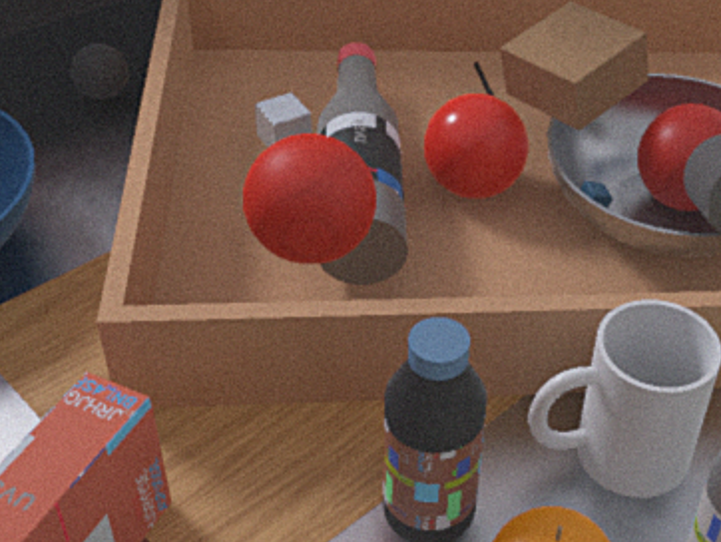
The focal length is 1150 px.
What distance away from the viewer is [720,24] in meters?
0.974

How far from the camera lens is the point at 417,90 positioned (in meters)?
0.949

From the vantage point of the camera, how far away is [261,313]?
26.11 inches

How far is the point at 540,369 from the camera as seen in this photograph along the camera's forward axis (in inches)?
27.47

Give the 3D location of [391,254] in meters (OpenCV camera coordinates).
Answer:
(0.021, -0.011, 0.763)

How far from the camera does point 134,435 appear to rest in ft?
1.960

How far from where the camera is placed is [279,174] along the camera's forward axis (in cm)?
67.5

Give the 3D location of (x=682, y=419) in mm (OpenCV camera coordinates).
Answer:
(175, 81, 610)

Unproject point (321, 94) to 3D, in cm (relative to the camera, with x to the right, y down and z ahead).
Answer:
(-3.1, -14.4, 94.4)

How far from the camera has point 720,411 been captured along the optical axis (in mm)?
701

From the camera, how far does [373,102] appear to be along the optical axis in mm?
837

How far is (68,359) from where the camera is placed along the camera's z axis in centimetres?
74.2
